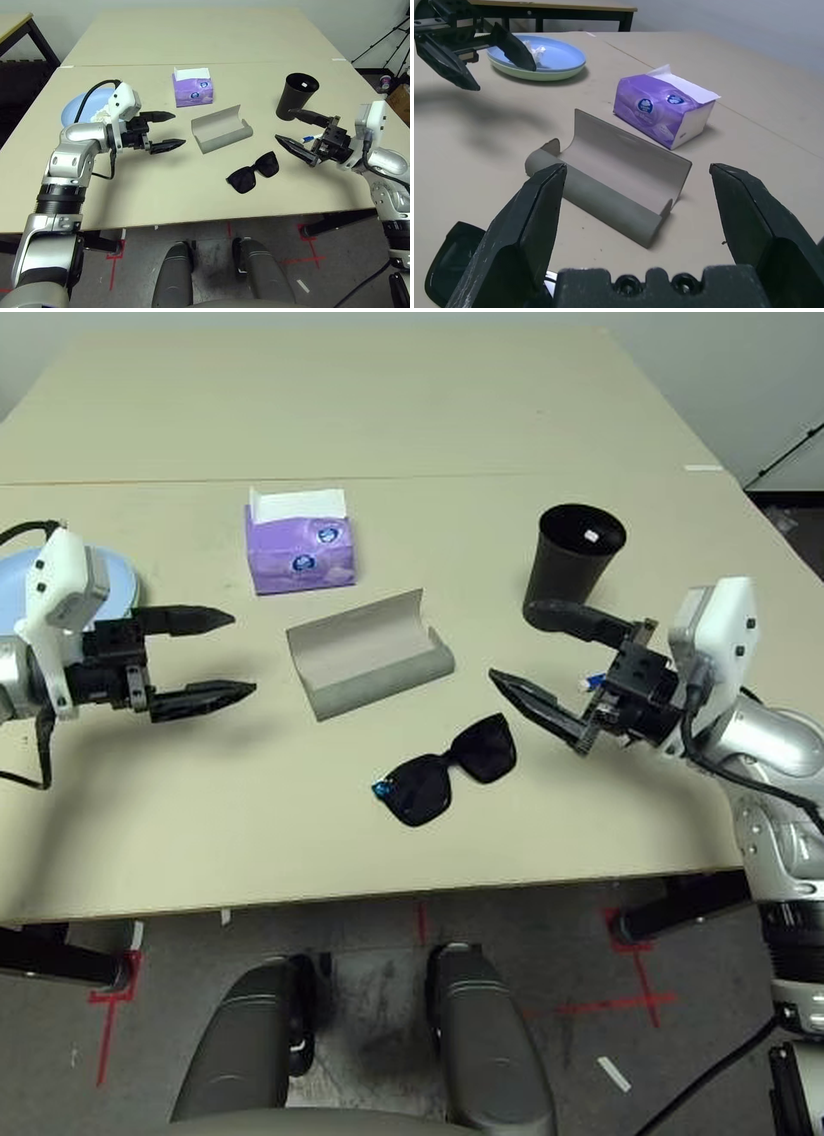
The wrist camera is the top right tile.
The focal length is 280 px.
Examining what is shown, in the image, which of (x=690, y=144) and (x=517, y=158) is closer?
(x=517, y=158)

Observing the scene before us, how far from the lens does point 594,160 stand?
338 millimetres

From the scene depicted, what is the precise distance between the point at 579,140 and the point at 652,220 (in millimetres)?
150

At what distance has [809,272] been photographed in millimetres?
71

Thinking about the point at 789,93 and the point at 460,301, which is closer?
the point at 460,301

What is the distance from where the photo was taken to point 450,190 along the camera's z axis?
26.2cm

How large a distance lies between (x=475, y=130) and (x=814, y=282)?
368 millimetres

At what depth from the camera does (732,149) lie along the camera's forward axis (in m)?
0.429

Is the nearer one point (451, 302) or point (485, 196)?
point (451, 302)

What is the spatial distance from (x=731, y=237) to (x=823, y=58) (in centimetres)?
123.6

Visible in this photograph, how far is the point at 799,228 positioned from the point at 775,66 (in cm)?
105.7

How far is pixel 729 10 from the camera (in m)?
1.283

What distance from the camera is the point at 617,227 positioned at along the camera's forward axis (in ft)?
0.855

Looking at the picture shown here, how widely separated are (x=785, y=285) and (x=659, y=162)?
0.747 ft

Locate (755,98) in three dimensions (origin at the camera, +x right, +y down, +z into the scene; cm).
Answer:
(31.2, -12.7, 64.2)

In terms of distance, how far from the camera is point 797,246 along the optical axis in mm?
75

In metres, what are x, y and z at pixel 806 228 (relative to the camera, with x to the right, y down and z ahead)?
(0.210, 0.084, 0.315)

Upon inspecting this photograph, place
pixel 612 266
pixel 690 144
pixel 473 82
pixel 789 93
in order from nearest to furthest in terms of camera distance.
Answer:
pixel 612 266
pixel 473 82
pixel 690 144
pixel 789 93

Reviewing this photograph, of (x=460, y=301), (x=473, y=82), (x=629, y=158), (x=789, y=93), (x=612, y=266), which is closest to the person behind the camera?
(x=460, y=301)

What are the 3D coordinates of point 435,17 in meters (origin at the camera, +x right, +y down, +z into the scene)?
(-0.205, -0.152, 0.299)

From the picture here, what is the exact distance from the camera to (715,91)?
63.0 centimetres

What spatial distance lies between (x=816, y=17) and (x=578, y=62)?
985 millimetres

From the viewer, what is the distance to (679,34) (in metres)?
1.126
